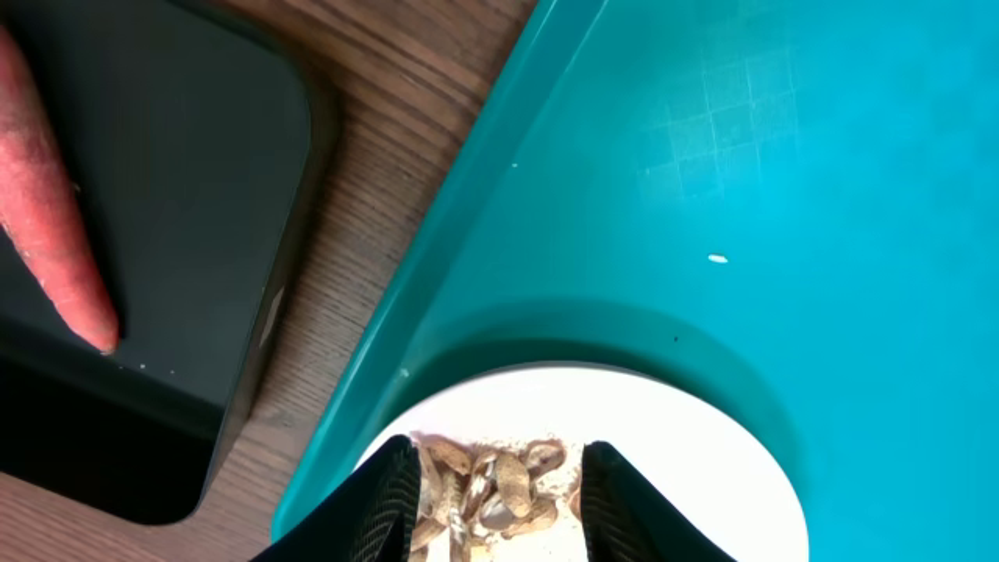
The orange carrot at (47,203) never gets reached by a sideways scan starting at the image centre if the scan goes which way, left or right?
A: left B: right
-> B
What sign is the black tray at (172,234)'s horizontal offset from centre if leftward counts as positive, positive or negative?
A: positive B: negative
-> A
With sorted(objs, key=lambda o: o.x), would the black tray at (172,234) appear after or before a detection at the image's centre column?
A: after B: before
-> B
After mirroring the image left-to-right, would the scraps at (484,465) sit to the right or left of the orange carrot at (47,203)?
A: right B: left
-> B
Rotating the image by a half turn, which half holds the teal tray at (703,188), right or left?
A: left B: right
-> A
